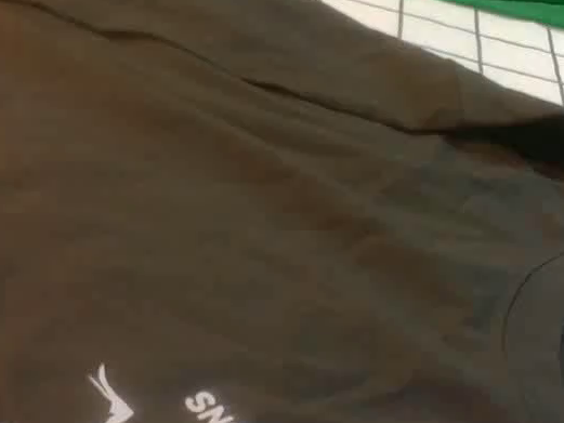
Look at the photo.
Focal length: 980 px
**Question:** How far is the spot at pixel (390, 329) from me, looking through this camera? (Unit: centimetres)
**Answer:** 34.0

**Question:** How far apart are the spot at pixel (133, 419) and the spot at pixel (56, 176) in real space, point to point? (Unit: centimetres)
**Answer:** 12.7

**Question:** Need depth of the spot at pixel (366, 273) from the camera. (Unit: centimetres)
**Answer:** 36.6

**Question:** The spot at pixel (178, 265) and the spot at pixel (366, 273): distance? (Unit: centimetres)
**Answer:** 6.9

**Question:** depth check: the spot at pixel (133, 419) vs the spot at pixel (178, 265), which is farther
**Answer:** spot at pixel (178, 265)

